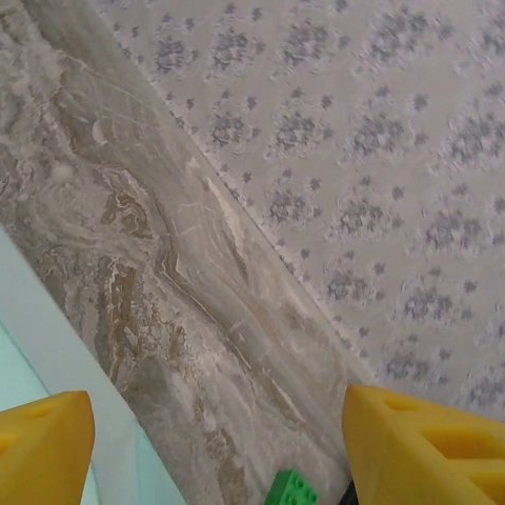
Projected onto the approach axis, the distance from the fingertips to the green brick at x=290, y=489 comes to 14.3 centimetres.
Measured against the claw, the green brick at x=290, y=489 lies right.
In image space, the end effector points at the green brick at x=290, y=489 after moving down.
